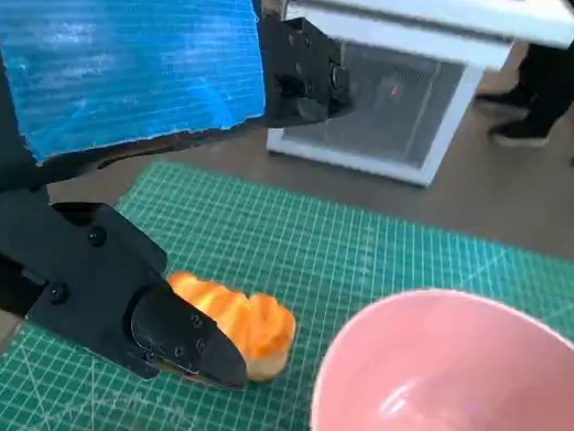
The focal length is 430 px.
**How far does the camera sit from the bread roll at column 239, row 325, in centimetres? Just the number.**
31.6

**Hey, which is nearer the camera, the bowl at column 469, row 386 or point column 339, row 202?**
bowl at column 469, row 386

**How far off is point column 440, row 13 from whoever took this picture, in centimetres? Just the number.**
93.7

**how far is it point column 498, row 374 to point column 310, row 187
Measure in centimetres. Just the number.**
131.5

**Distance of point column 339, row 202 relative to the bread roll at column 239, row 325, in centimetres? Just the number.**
127.8

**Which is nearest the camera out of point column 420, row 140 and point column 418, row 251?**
point column 418, row 251

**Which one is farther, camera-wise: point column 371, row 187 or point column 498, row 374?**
point column 371, row 187

